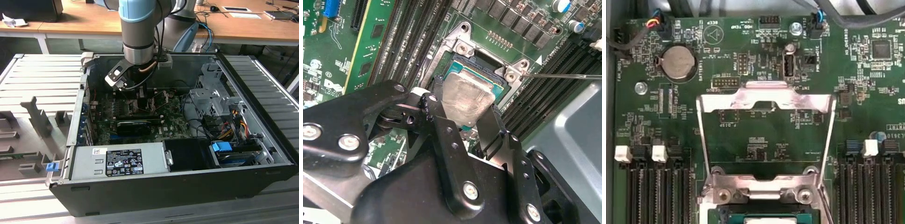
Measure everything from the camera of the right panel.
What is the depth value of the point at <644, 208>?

6.6 inches

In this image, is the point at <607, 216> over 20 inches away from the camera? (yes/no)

no

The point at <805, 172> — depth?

6.7 inches

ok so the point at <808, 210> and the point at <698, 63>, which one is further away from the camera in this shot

the point at <698, 63>

